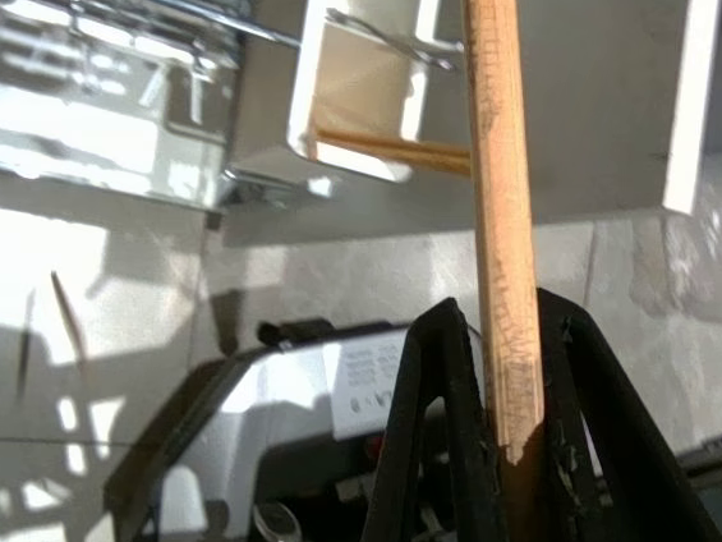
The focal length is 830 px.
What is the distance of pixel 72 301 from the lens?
103.8cm

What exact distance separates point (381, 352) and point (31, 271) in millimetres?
434

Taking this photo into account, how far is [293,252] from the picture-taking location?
1.138 metres

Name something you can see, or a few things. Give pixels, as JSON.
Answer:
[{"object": "white utensil caddy", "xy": [364, 26]}]

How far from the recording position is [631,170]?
36.6cm

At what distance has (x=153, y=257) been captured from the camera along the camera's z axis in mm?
1069

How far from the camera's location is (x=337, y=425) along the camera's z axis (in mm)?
853

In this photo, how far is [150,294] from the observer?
3.523 ft

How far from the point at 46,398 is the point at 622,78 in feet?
2.774

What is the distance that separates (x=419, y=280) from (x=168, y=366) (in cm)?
36.7

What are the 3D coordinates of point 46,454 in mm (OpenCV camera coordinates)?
(-376, 222, 1020)

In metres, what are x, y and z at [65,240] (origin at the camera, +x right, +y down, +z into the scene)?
(-0.347, -0.032, 1.028)

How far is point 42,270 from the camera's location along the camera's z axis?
3.352 ft

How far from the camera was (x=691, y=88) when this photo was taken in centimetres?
34.5
